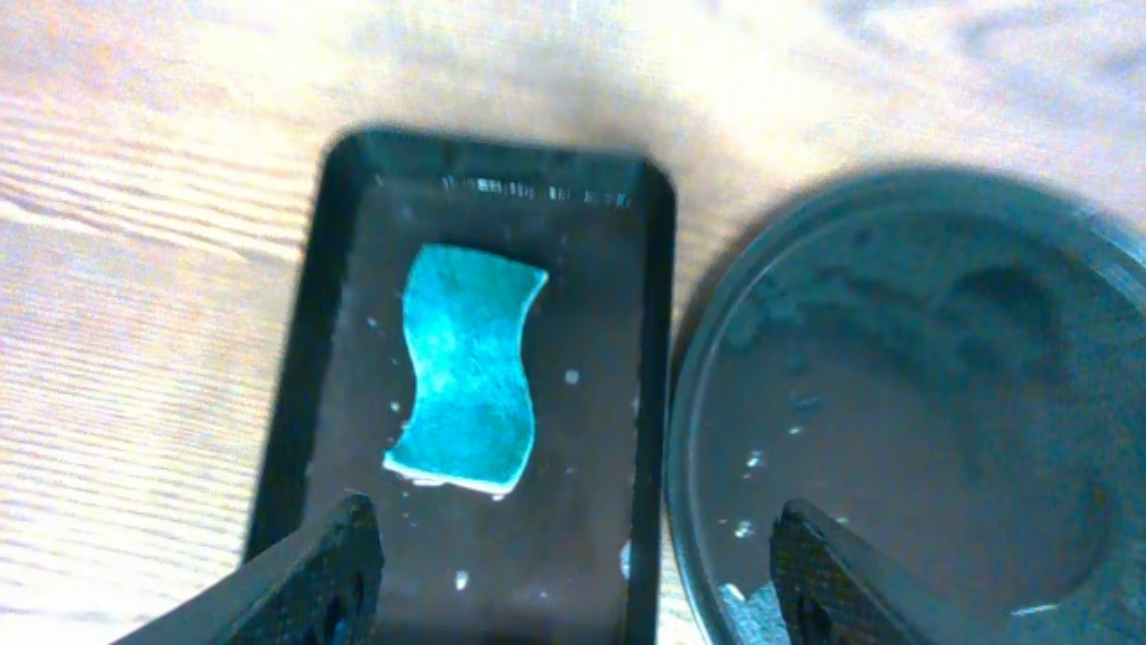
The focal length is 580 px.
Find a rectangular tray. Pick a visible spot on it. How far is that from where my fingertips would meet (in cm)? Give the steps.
Where the fingertips would meet: pixel (571, 529), depth ≈ 9.5 cm
Rectangular tray: pixel (570, 212), depth ≈ 34.4 cm
Forward = object depth − fingertip depth = 34.4 − 9.5 = 24.9 cm
Right of the fingertips ≈ -0.3 cm
Down from the fingertips ≈ -9.9 cm
Straight-line distance = √(forward² + right² + down²) = √(24.9² + (-0.3)² + (-9.9)²) = 26.8 cm
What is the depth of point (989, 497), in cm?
32.2
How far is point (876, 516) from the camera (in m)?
0.315
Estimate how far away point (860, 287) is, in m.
0.345
